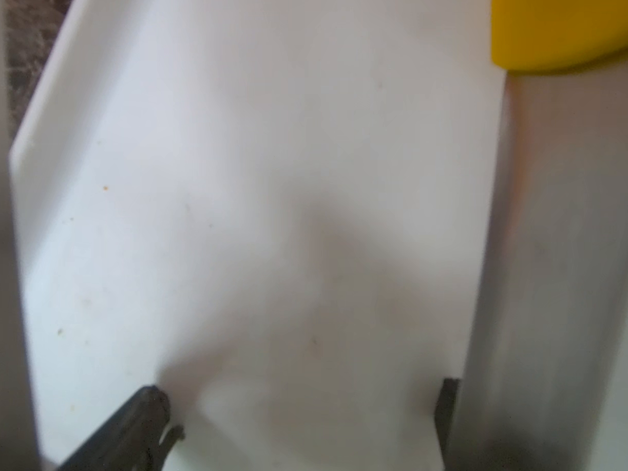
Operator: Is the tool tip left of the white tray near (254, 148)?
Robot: no
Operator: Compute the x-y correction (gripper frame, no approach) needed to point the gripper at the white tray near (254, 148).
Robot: left: 1.4 cm, up: 5.9 cm
